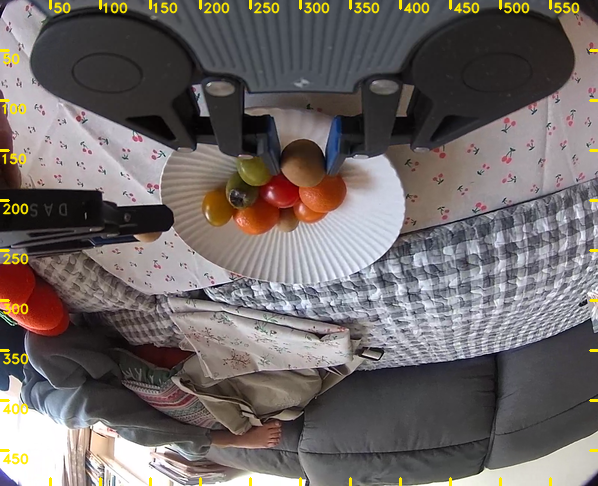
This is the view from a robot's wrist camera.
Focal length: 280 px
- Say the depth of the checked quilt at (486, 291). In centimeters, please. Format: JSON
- {"result_cm": 28.5}
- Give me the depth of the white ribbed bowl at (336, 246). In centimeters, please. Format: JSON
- {"result_cm": 29.2}
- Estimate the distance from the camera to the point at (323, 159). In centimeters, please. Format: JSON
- {"result_cm": 14.6}
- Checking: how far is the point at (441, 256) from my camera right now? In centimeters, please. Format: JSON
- {"result_cm": 28.3}
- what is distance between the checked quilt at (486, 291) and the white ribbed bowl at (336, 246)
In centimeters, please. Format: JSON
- {"result_cm": 19.9}
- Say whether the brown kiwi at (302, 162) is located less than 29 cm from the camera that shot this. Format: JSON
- {"result": true}
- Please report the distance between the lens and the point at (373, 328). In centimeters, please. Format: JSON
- {"result_cm": 39.4}
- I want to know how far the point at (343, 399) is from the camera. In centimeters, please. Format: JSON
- {"result_cm": 67.4}
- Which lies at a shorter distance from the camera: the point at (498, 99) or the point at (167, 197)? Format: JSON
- {"result": "point at (498, 99)"}
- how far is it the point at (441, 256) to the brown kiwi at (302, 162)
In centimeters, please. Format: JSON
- {"result_cm": 21.9}
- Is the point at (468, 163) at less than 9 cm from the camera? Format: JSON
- {"result": false}
